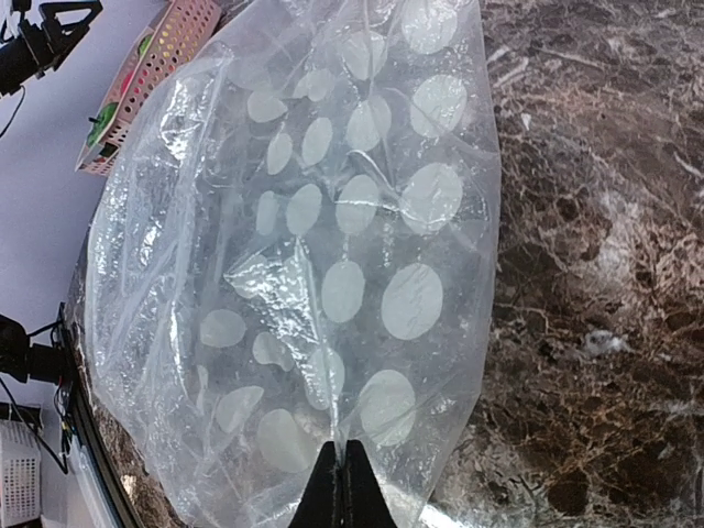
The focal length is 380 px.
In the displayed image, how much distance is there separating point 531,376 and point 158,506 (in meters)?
0.300

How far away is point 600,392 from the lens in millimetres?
105

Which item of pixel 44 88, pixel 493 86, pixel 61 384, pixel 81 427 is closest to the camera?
pixel 493 86

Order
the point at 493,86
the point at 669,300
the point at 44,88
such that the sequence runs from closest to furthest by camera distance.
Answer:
1. the point at 669,300
2. the point at 493,86
3. the point at 44,88

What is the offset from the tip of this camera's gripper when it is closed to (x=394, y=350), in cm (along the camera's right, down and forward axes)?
(1.9, -2.1, 4.1)

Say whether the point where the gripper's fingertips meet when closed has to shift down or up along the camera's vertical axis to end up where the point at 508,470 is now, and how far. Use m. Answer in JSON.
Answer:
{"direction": "down", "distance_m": 0.024}

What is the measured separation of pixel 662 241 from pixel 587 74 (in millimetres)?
85

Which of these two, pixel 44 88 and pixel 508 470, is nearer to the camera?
pixel 508 470

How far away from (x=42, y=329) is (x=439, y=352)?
0.788 meters

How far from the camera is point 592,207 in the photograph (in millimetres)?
123

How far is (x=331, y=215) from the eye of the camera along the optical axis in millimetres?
168

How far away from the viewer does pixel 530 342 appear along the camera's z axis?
12.6 centimetres

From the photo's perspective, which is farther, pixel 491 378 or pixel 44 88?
pixel 44 88

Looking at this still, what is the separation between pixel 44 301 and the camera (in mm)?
628

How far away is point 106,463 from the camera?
32.9 cm

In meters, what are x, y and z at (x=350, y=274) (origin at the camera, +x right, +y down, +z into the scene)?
(0.003, 0.004, 0.154)

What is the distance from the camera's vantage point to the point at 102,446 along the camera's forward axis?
0.345 m

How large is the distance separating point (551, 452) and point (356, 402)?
0.250 ft

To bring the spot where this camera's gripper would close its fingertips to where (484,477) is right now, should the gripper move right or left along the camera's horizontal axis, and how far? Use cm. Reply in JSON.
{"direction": "right", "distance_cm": 5.4}

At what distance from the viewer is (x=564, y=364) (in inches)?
4.56

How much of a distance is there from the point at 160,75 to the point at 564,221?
47.6cm

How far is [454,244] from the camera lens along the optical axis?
13.3 centimetres

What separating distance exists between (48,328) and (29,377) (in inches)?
6.76

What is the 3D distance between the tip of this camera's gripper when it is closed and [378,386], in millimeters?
43

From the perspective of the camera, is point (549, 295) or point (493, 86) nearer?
point (549, 295)

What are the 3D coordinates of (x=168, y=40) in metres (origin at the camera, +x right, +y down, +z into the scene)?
(-0.233, -0.302, 0.408)

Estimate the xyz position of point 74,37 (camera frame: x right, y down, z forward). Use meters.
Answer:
(-0.310, -0.263, 0.304)
